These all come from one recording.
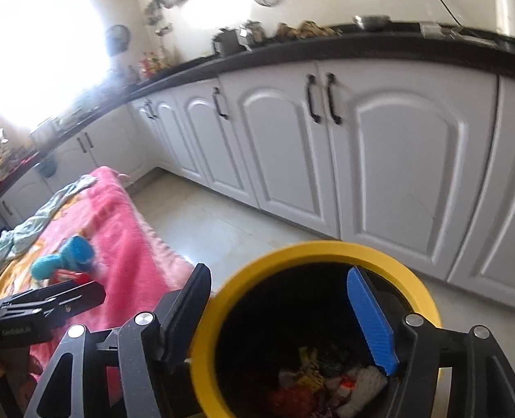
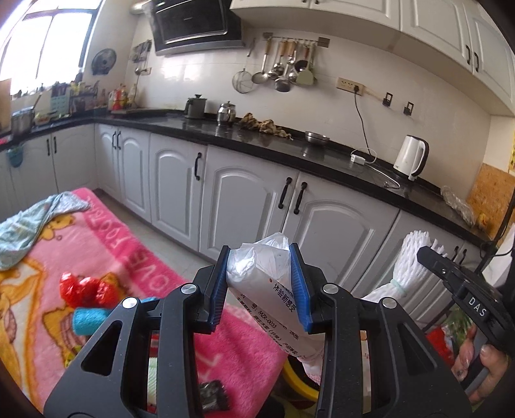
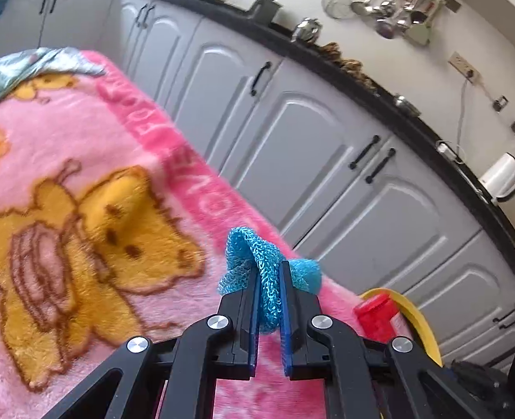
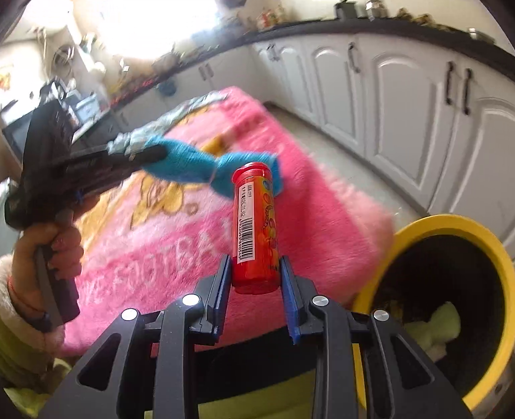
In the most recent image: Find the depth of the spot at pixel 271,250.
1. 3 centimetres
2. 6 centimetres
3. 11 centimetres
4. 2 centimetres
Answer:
3. 11 centimetres
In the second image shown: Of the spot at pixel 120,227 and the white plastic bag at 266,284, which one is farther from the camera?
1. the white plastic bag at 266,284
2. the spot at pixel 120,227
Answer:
2. the spot at pixel 120,227
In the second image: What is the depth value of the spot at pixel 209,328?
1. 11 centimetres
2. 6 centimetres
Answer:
2. 6 centimetres
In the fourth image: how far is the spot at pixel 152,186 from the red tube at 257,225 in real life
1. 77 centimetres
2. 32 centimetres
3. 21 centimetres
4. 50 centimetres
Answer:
2. 32 centimetres
